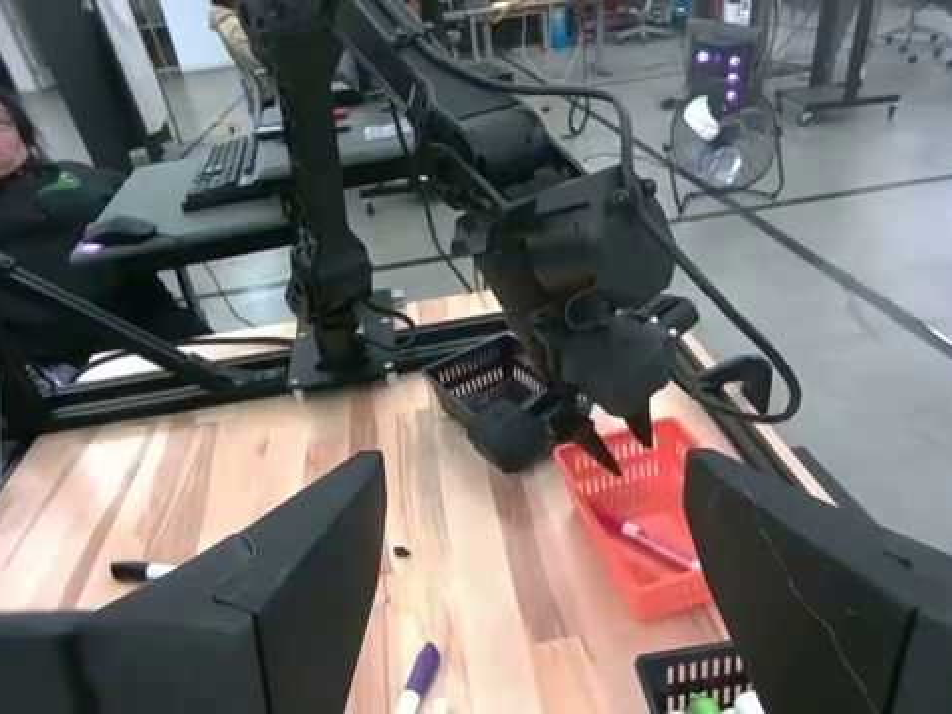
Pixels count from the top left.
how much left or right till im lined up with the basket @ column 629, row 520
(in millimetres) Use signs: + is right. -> +119
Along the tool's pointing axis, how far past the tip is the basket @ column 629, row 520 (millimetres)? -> 350
